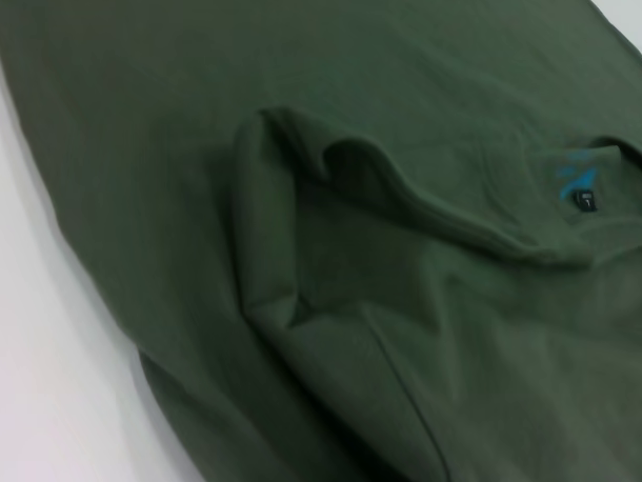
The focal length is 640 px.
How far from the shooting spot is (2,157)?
0.22 meters

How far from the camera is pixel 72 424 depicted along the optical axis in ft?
0.61

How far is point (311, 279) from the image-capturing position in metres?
0.25

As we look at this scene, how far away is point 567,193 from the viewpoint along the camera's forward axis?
0.37 metres

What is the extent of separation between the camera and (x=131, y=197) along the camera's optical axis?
23.8 centimetres

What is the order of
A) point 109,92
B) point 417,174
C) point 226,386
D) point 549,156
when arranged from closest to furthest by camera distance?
point 226,386 < point 109,92 < point 417,174 < point 549,156

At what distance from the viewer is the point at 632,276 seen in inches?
13.75

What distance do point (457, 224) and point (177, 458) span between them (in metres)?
0.16

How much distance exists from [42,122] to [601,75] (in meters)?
0.39

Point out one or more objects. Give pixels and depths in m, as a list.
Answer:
- folded cloth (349, 263): 0.265 m
- label (582, 195): 0.373 m

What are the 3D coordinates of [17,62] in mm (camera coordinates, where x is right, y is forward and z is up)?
(-117, 248, 69)

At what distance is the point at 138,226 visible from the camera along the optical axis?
0.23 meters

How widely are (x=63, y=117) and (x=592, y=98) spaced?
1.153ft

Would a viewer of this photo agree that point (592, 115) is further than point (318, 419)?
Yes

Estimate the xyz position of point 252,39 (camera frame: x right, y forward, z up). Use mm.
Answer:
(-34, 321, 100)

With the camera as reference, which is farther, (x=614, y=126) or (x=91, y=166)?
(x=614, y=126)

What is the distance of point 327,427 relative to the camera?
8.72 inches

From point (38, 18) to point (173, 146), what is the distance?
0.253 ft
